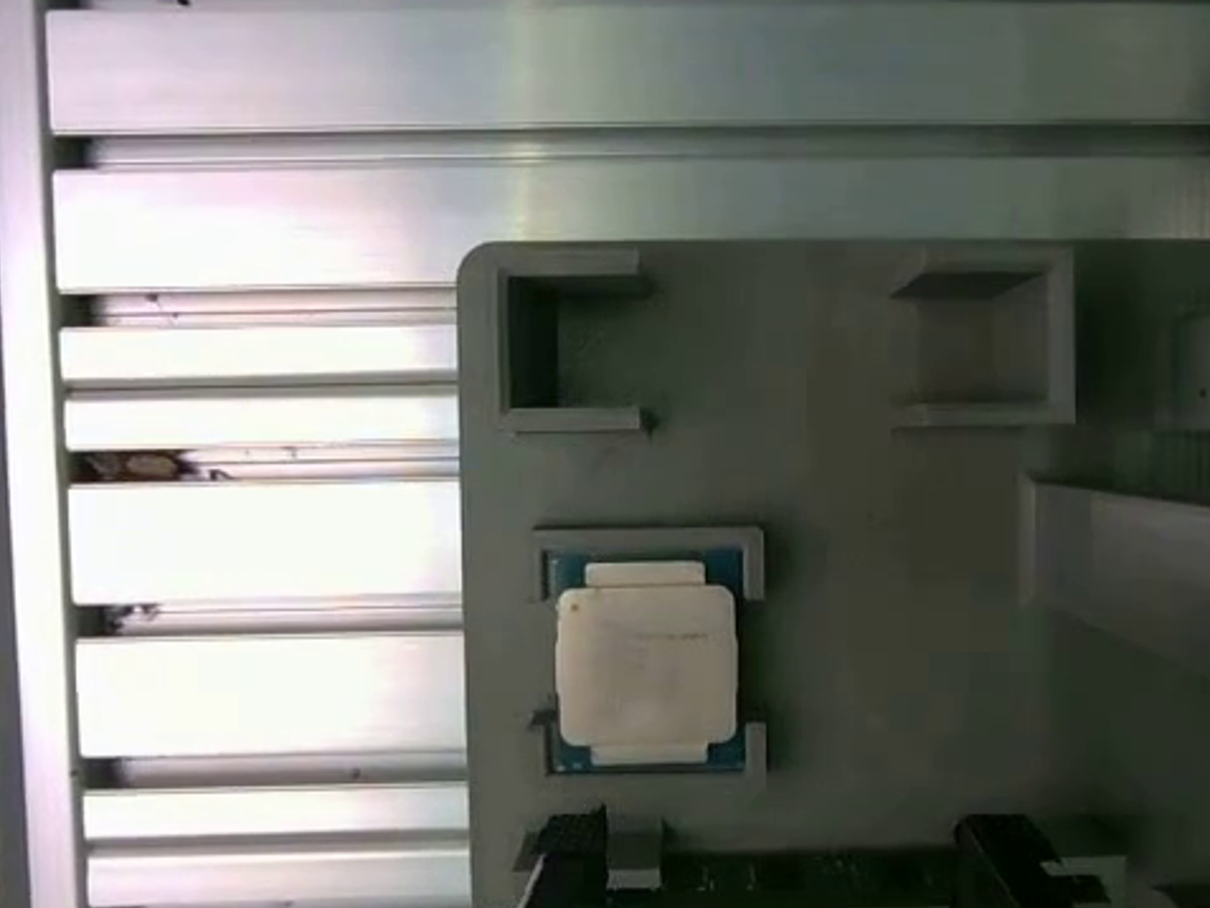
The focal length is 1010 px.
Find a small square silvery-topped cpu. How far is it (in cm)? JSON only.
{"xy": [650, 632], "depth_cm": 23.9}
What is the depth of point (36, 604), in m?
0.254
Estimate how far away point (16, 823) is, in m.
0.257
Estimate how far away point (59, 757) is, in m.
0.256
